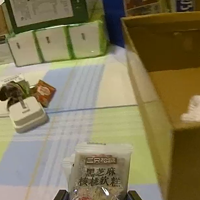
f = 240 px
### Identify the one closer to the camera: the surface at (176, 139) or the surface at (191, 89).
The surface at (176, 139)

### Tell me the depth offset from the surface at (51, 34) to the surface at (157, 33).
-0.131 m

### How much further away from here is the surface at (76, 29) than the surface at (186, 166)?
0.382 m

